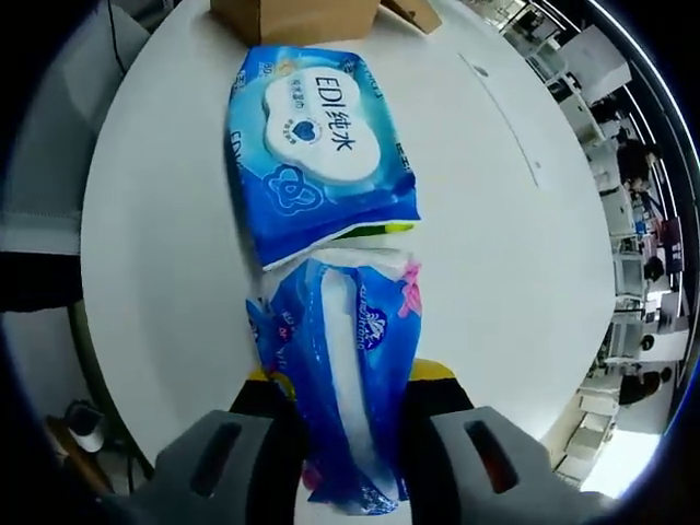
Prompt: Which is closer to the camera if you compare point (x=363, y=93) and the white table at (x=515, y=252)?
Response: point (x=363, y=93)

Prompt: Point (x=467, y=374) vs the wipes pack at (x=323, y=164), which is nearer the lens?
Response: The wipes pack at (x=323, y=164) is closer.

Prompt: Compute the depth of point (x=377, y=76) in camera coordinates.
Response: Around 20.0 cm.

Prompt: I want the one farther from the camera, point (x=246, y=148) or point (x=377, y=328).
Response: Point (x=246, y=148) is further away.

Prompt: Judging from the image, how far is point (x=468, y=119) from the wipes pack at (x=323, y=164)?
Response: The distance is about 22.7 cm.

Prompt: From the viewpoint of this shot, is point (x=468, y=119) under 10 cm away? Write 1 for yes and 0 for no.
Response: 0

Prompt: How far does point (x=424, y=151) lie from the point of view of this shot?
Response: Somewhere near 19.6 cm.

